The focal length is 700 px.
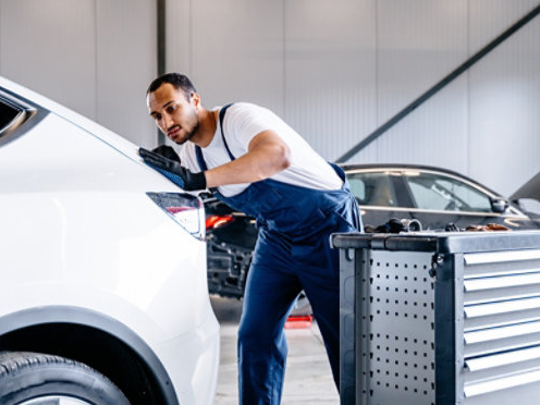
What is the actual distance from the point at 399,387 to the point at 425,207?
12.9ft

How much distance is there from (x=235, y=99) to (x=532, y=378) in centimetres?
793

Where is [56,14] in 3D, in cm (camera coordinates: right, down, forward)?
(-290, -255, 941)

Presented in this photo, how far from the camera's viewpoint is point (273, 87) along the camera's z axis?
9943mm

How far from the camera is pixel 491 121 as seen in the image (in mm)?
10526

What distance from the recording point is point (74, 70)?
31.0 feet

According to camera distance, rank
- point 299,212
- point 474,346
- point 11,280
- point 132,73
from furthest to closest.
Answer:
point 132,73 → point 299,212 → point 474,346 → point 11,280

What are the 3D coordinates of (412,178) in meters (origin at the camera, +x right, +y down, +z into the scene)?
(1.19, -0.21, 5.92)

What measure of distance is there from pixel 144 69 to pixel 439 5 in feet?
14.6

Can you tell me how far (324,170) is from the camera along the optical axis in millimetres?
2501

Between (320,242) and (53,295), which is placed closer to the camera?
(53,295)

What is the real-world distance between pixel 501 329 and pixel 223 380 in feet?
7.01

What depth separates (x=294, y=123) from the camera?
9951 millimetres

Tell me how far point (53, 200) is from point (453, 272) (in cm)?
106

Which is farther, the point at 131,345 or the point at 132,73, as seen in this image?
the point at 132,73

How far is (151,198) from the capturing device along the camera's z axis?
1754mm

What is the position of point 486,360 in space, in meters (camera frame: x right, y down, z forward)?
(0.62, 0.46, 2.03)

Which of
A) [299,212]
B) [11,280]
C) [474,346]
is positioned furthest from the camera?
[299,212]

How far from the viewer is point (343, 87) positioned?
1014 cm

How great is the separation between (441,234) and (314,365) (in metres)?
2.45

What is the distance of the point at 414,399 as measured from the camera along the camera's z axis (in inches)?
79.0

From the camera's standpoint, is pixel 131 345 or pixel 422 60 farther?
pixel 422 60

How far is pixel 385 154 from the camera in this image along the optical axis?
1012cm
